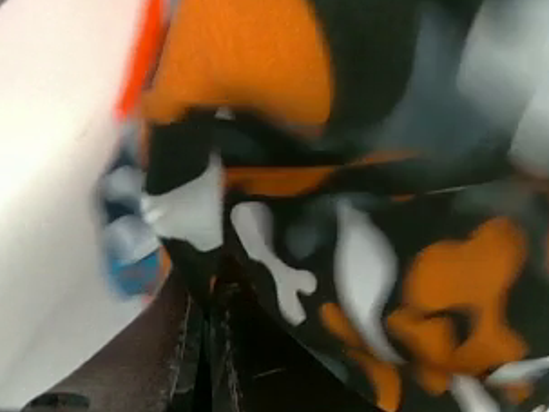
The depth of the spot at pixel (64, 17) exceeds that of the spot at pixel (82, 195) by 7.5 centimetres.
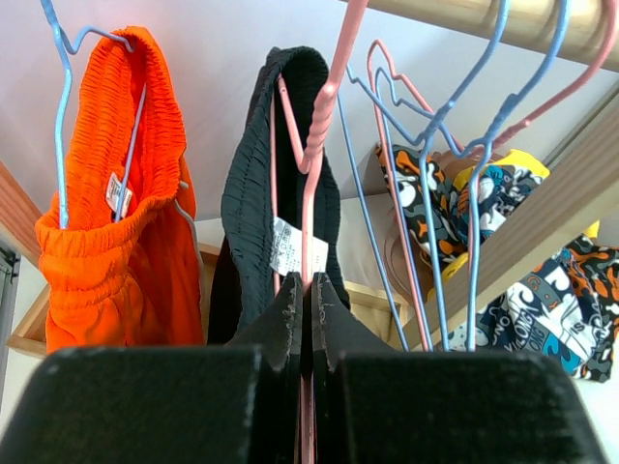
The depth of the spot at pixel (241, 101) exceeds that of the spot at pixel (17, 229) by 8.2 centimetres.
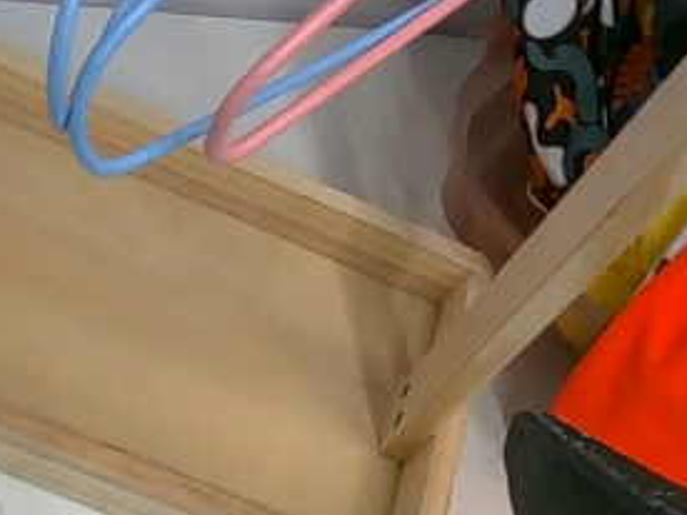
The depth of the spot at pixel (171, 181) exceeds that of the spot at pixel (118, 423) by 10.1 centimetres.
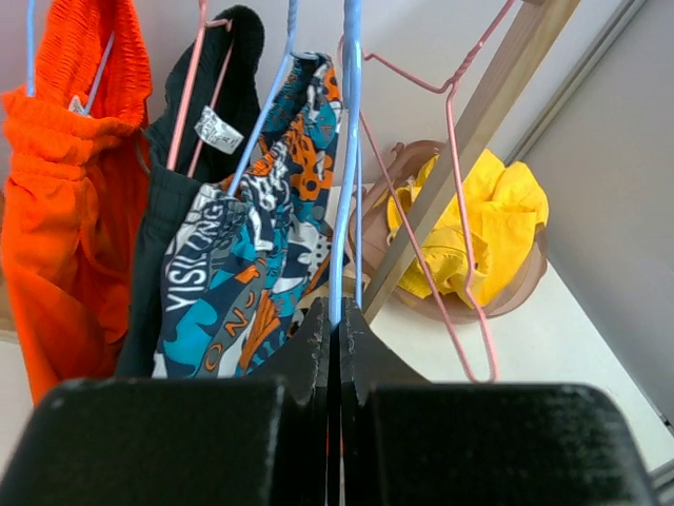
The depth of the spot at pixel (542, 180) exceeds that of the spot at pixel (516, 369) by 25.2 centimetres.
